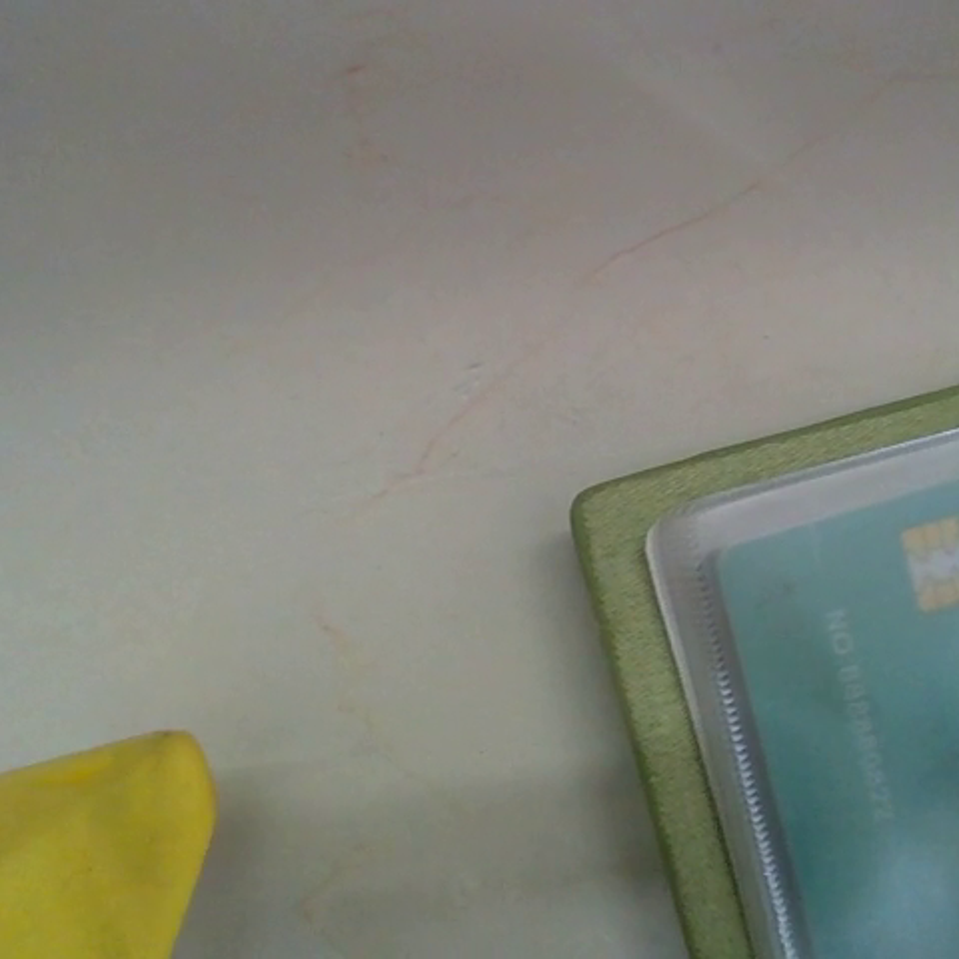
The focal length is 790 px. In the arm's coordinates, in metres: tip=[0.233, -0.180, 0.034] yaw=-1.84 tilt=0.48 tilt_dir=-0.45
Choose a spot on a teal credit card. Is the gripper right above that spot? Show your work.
Teal credit card: pixel (918, 624)
Going straight down, the gripper lands at: (589, 725)
Gap right in the image ≈ 0.041 m
Gap up in the image ≈ 0.017 m
Image right, in the arm's axes = (cos(yaw), sin(yaw)) = (cos(-1.84), sin(-1.84)) = (-0.266, -0.964)
Image up, in the arm's axes = (-sin(yaw), cos(yaw)) = (0.964, -0.266)
Move = gap right · image right + gap up · image up = 0.041 · (-0.266, -0.964) + 0.017 · (0.964, -0.266) = (0.005, -0.044) m
New position = tip + move = (0.233, -0.180) + (0.005, -0.044) = (0.238, -0.224) m
Distance to move = √(0.005² + (-0.044)²) = 0.044 m
Lined up (within 0.02 m)? 0.044 ≥ 0.02, so no
